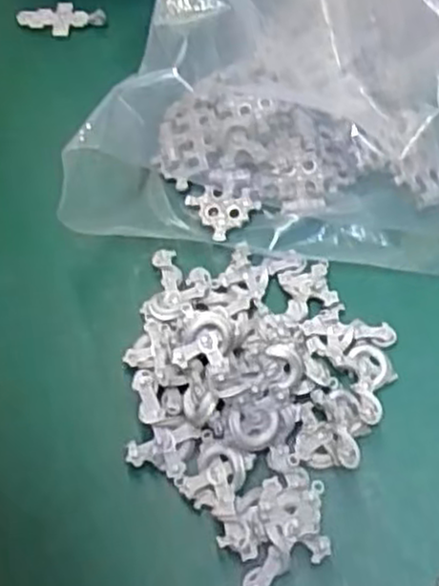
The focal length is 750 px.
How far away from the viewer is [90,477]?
0.371 m

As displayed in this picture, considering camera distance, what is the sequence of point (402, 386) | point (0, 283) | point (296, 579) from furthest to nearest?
point (0, 283), point (402, 386), point (296, 579)

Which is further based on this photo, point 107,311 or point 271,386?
point 107,311

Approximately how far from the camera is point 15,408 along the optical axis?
384 millimetres

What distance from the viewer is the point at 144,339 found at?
0.393 metres

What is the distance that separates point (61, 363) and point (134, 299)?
4.8 centimetres

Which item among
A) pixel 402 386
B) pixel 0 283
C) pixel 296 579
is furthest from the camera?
pixel 0 283

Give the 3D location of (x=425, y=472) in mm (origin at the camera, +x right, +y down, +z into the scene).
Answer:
(97, 83, 360)

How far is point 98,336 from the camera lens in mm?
400

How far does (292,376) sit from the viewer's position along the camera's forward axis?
0.357m

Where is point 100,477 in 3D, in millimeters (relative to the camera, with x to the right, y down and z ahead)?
(-53, 82, 371)

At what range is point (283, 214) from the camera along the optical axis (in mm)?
425

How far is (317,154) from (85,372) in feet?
0.570

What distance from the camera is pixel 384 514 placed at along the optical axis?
352 millimetres

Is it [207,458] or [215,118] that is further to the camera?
[215,118]

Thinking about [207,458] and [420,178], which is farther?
[420,178]

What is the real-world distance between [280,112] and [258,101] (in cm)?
1.5

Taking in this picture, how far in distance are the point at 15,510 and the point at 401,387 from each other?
0.186m

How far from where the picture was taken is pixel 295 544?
1.111ft

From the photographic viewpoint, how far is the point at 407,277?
402 millimetres

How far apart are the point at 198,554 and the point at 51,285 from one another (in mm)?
158

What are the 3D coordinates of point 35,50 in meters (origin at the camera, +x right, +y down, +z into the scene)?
(-0.128, -0.170, 0.521)
